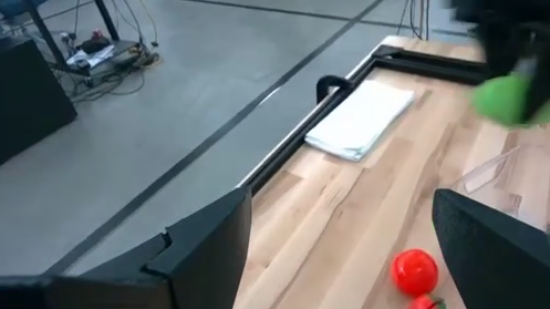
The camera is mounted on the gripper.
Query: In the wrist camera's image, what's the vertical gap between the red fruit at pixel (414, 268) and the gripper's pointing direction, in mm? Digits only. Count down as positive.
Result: 208
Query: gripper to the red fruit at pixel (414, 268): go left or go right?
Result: right
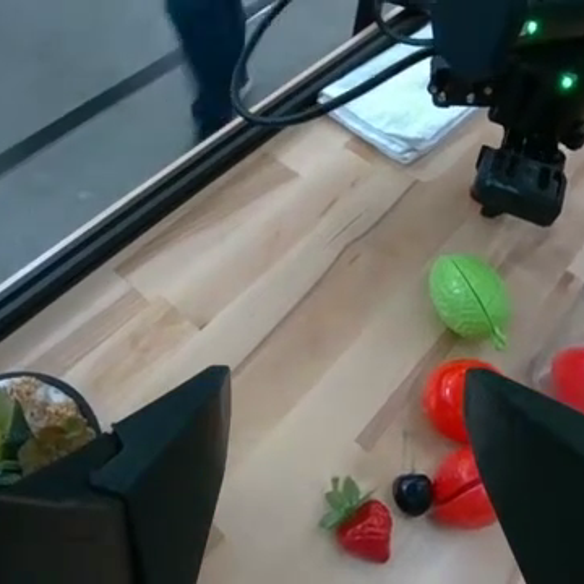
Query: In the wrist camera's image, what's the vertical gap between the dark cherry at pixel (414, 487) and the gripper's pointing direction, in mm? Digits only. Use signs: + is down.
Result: 155
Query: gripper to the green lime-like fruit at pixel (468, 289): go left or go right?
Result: right
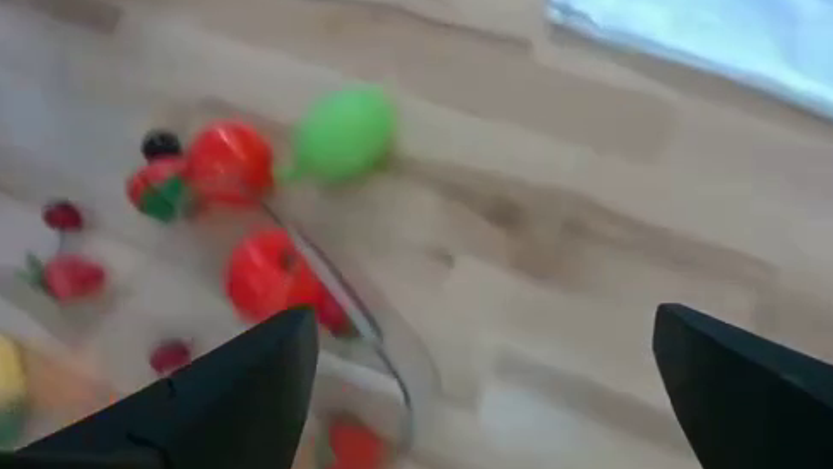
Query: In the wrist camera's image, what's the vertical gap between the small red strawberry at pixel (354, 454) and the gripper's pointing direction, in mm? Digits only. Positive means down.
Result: 197
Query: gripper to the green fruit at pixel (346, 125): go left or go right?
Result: left
